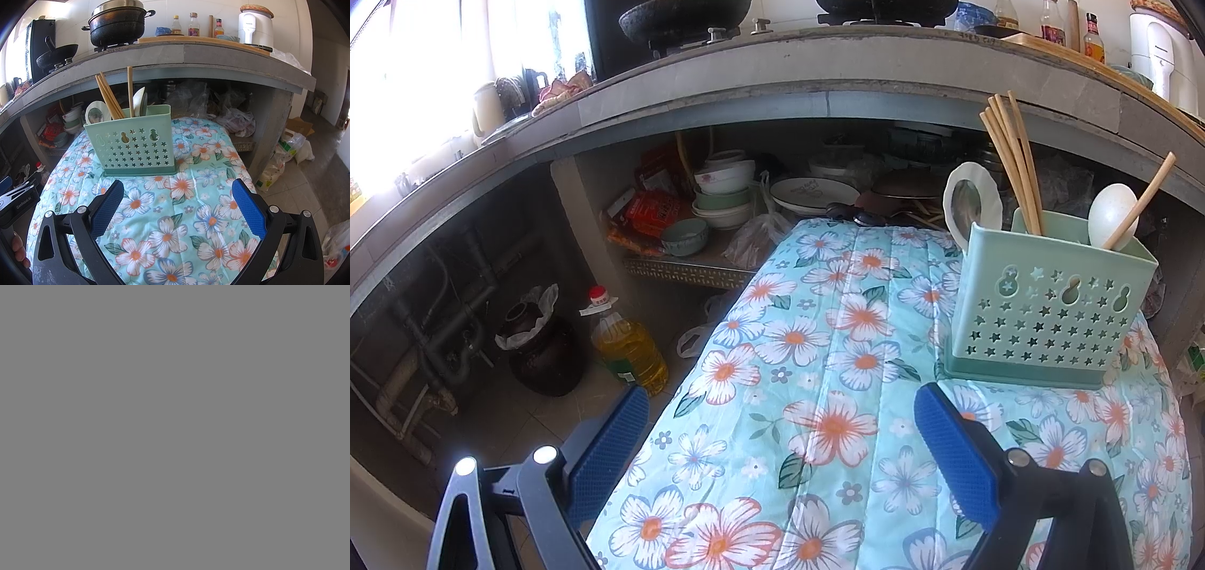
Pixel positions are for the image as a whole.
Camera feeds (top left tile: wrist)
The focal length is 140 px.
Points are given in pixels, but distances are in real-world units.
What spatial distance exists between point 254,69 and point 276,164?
64.8 centimetres

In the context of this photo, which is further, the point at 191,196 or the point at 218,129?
the point at 218,129

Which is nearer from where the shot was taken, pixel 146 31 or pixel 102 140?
pixel 102 140

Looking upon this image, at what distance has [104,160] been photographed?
0.278 metres

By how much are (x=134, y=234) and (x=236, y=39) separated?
77.7 centimetres

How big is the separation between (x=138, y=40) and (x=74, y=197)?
0.448 m

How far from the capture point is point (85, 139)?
414mm

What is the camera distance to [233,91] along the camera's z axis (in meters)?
0.614

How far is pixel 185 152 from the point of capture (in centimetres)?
34.9

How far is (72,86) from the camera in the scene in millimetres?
349

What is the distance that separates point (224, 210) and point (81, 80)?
20.55 inches

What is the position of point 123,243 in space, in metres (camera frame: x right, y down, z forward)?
(-0.096, 0.170, 0.171)

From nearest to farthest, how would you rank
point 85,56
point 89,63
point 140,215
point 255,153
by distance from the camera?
point 140,215 < point 89,63 < point 255,153 < point 85,56

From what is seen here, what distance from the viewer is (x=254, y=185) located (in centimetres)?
79.3

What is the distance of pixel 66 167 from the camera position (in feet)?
0.974

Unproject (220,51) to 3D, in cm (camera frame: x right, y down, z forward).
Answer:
(11.5, -25.6, 29.5)

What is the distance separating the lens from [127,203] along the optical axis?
0.754ft
